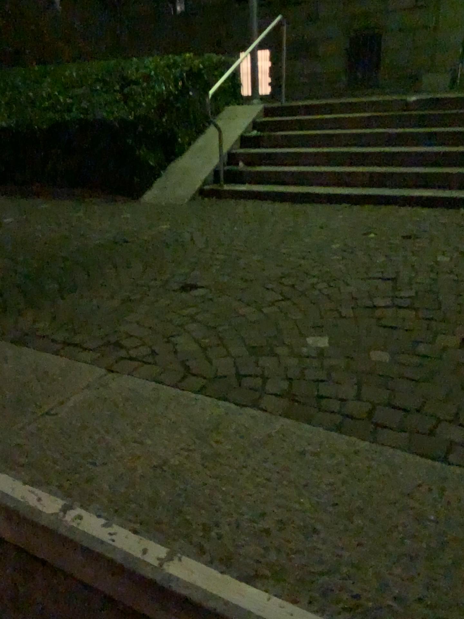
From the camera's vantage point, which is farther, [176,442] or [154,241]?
[154,241]

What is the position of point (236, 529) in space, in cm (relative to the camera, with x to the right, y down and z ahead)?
(1, 53, 119)

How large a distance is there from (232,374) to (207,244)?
1.84 meters

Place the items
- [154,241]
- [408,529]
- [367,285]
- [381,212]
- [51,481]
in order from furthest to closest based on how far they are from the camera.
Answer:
[381,212]
[154,241]
[367,285]
[51,481]
[408,529]

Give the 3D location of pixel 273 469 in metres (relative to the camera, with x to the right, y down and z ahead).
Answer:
(0.11, 0.45, 1.38)

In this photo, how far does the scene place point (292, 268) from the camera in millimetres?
2990

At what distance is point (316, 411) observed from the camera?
5.39 feet

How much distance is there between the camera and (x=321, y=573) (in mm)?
1065

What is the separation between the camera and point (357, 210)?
444cm

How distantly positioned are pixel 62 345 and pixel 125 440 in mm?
794

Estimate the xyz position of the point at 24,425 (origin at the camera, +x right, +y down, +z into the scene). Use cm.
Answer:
(-66, 39, 163)

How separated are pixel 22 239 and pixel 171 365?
100.0 inches

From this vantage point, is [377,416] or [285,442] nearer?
[285,442]

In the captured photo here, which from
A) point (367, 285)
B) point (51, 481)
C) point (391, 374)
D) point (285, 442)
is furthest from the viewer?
point (367, 285)

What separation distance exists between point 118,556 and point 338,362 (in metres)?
1.10

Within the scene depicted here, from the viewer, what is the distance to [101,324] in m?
2.38

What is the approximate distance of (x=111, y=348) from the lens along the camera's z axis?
2.13 meters

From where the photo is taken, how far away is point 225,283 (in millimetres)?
2824

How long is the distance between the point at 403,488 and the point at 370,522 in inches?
6.2

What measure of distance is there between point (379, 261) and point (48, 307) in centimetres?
188

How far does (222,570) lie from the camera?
1085 mm

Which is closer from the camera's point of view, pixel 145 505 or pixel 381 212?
pixel 145 505

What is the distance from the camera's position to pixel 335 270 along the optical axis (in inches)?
115
